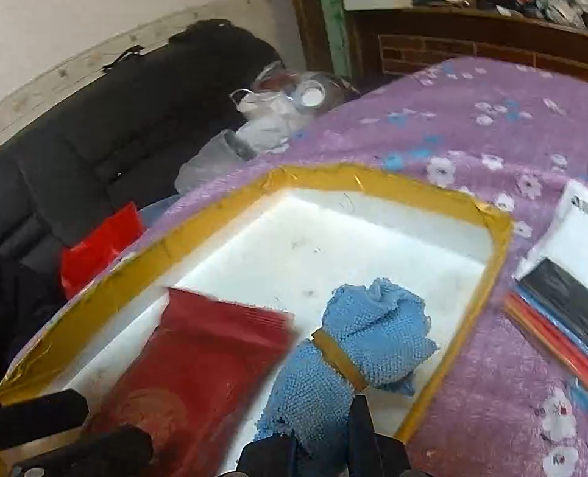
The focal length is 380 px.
- the spot at (466, 299) → the tablecloth located at (527, 139) length: 25.7 centimetres
- the spot at (531, 240) depth estimate: 21.7 centimetres
- distance from camera to the tablecloth located at (527, 139): 33.4 centimetres
- straight-line distance the spot at (582, 242) to the spot at (412, 31): 123.6 centimetres
- the coarse-knit blue cloth located at (346, 347) / the spot at (410, 167) distance: 19.5 centimetres
